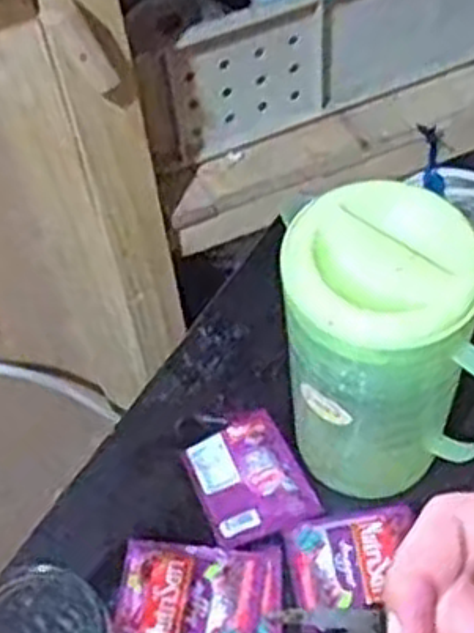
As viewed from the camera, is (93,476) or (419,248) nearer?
(419,248)

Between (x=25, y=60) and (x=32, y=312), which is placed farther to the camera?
(x=32, y=312)

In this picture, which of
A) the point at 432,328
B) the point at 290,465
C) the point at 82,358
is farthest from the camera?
the point at 82,358

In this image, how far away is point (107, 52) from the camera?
673 millimetres

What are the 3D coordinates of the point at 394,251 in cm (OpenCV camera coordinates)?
(8.4, -3.5, 52.1)

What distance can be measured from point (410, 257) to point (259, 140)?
386mm

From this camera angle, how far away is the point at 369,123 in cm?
89.7

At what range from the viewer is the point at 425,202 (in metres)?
0.535

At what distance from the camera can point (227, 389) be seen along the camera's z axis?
69.6cm

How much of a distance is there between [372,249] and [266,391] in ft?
0.629

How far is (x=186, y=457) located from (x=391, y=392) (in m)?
0.189

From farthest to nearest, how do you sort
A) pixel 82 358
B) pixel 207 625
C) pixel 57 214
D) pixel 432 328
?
1. pixel 82 358
2. pixel 57 214
3. pixel 207 625
4. pixel 432 328

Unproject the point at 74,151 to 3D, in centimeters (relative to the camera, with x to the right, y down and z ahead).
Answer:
(-12.3, -12.5, 76.8)

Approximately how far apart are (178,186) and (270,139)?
0.091m

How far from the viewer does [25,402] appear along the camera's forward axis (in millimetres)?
978

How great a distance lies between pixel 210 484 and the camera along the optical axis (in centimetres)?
66.0

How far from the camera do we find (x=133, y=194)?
2.630ft

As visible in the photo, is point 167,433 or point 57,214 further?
point 57,214

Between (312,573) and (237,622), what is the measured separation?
5.9cm

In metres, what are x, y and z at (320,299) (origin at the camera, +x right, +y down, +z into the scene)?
(0.043, -0.008, 0.505)

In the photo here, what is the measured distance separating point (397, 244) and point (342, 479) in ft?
0.622

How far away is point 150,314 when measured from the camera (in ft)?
2.955

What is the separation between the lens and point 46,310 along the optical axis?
0.898 m
